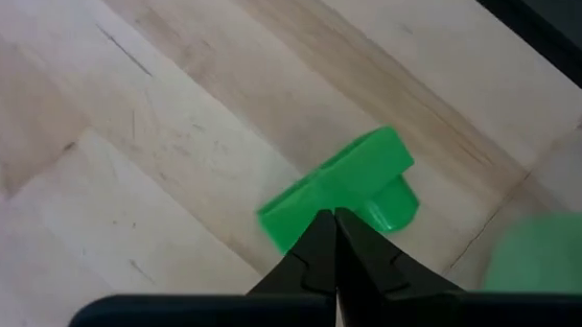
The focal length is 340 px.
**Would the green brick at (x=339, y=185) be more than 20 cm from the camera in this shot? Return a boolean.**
false

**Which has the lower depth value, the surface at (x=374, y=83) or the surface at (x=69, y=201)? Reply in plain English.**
It's the surface at (x=69, y=201).

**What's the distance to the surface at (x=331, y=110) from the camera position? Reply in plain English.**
It's roughly 15.6 cm from the lens.

